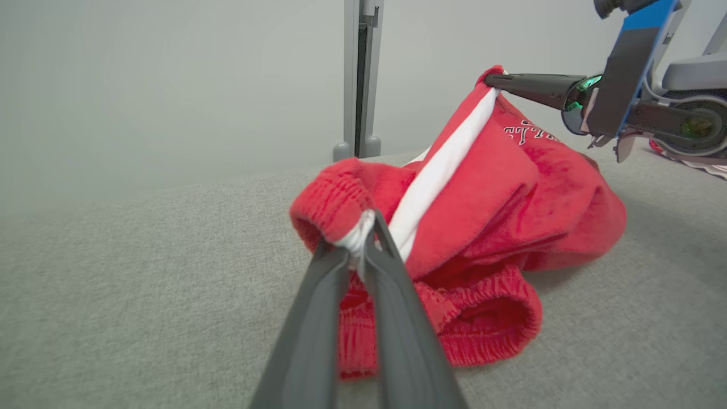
Do you think the point at (115,301) or the point at (563,26) is closer to the camera?
the point at (115,301)
Do you think the point at (90,246) or the point at (197,148) is closer to the camera?
the point at (90,246)
Do you think the point at (277,128) or the point at (196,57) is closer to the camera?
the point at (196,57)
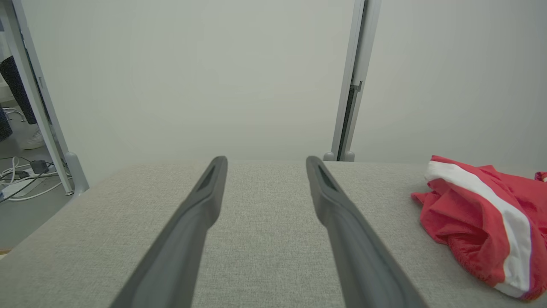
Do you think the point at (270,133) or the point at (119,205) is closer to the camera?
the point at (119,205)
Do you think the point at (497,179) or the point at (408,21) is closer to the camera?
the point at (497,179)
Do you think the point at (478,127) or the point at (495,48) is closer to the camera?
the point at (495,48)
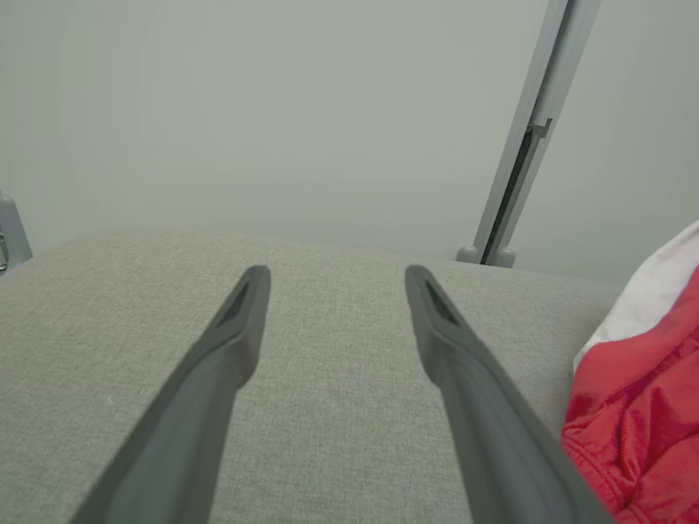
Do you think the point at (419,401) or the point at (71,322) is closer to the camera?
the point at (419,401)
Do you think the point at (406,440) or the point at (504,195) is closer to the camera?
the point at (406,440)
